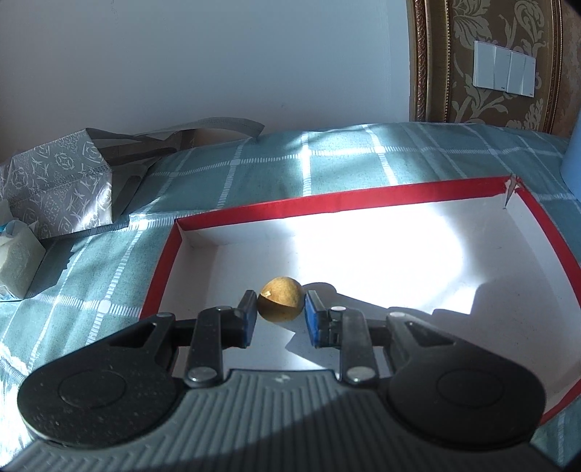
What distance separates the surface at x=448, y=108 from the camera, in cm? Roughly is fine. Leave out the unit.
38
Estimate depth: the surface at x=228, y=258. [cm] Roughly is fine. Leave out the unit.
21
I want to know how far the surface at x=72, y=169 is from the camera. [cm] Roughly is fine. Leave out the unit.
25
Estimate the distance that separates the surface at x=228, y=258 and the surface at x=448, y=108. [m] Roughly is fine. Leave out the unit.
0.44
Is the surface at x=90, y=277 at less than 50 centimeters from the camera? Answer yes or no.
Yes.
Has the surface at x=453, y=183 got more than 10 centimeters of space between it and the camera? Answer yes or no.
Yes.
